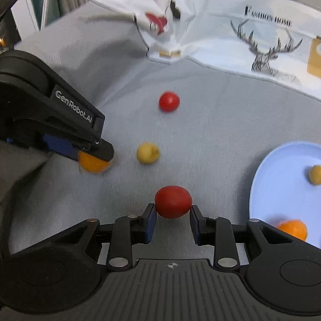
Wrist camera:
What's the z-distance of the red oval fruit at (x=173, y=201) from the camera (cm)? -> 13.1 cm.
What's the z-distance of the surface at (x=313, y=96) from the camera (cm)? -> 27.4 cm.
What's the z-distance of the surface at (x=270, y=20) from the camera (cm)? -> 30.0 cm.
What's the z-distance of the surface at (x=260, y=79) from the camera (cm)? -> 32.0 cm.
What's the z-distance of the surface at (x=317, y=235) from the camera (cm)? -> 14.2 cm.
